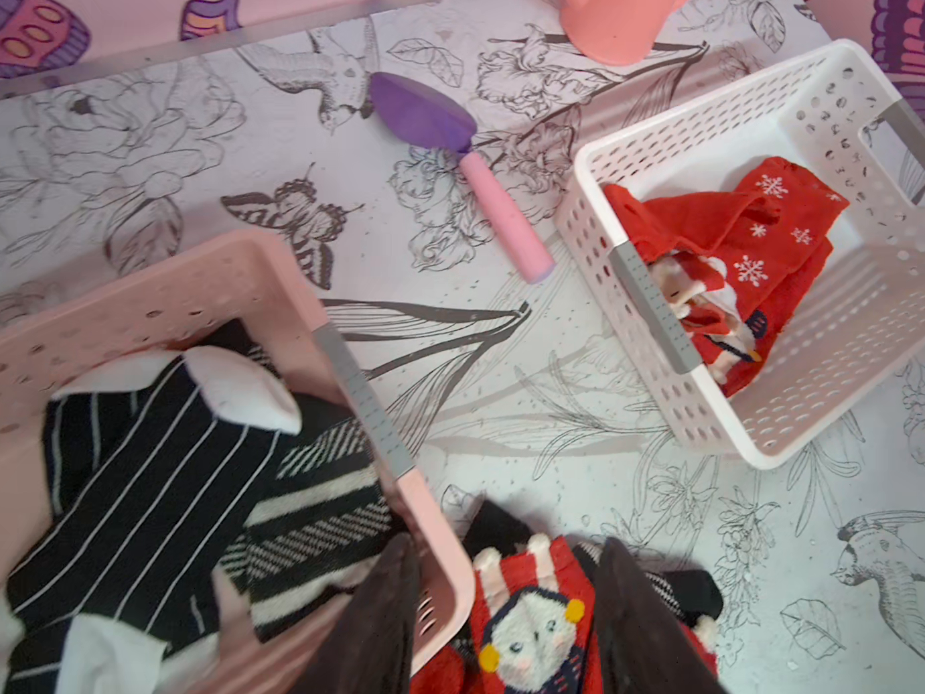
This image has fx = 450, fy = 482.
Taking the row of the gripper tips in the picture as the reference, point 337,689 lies below it.
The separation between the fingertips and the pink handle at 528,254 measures 24.6 cm.
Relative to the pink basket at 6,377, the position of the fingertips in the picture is lower.
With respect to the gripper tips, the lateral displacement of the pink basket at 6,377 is 23.6 cm to the left.
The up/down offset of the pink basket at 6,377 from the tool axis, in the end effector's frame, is 3.5 cm down.
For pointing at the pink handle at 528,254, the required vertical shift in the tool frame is down.
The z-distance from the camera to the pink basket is 21.1 cm.
